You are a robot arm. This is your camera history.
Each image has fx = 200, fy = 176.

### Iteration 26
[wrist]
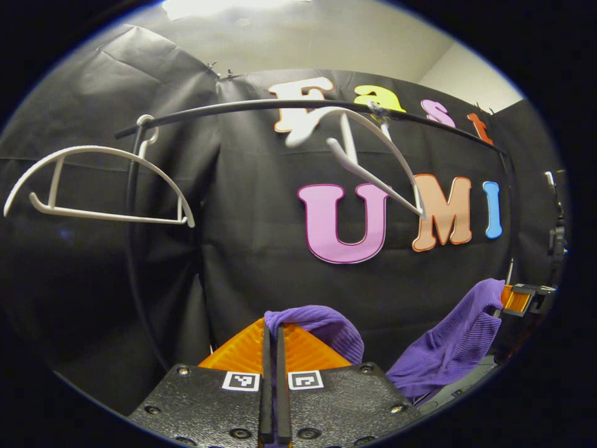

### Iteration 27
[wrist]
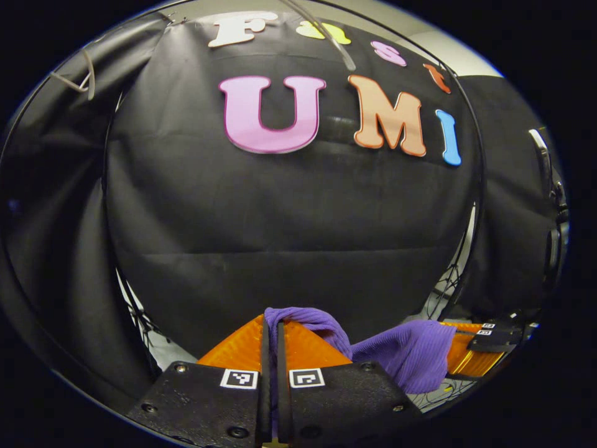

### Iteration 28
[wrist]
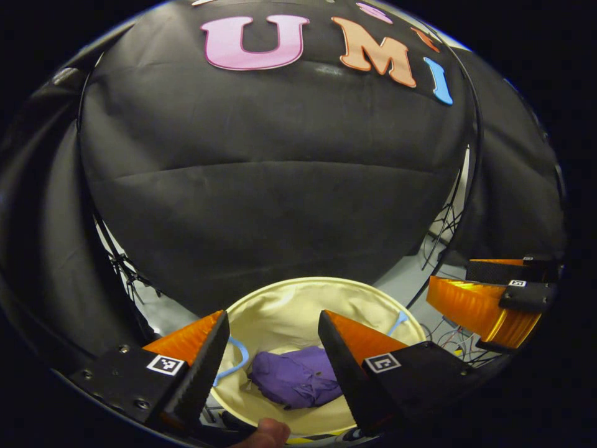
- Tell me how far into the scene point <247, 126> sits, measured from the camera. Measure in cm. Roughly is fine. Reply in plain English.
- Point <247, 126> appears at a camera distance of 38 centimetres.
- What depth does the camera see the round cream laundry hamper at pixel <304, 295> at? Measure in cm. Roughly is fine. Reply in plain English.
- As far as I can tell, the round cream laundry hamper at pixel <304, 295> is 35 centimetres from the camera.
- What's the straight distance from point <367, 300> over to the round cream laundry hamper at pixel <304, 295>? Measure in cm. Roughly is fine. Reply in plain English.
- Between point <367, 300> and the round cream laundry hamper at pixel <304, 295>, the distance is 13 centimetres.
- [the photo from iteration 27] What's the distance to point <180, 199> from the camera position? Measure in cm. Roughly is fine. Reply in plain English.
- Measured from the camera, point <180, 199> is 41 centimetres away.
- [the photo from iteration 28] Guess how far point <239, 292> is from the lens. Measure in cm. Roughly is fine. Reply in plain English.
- The depth of point <239, 292> is 57 centimetres.
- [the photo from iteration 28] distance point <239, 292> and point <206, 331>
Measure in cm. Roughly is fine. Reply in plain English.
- The 3D distance between point <239, 292> and point <206, 331> comes to 52 centimetres.
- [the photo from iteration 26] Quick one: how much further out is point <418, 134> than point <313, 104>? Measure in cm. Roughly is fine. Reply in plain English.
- From the camera, point <418, 134> is more distant than point <313, 104> by 37 centimetres.
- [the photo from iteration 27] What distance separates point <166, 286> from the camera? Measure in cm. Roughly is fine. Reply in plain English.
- Point <166, 286> has a depth from the camera of 42 centimetres.
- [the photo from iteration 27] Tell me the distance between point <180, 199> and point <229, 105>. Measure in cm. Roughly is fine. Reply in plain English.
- distance from point <180, 199> to point <229, 105> is roughly 32 centimetres
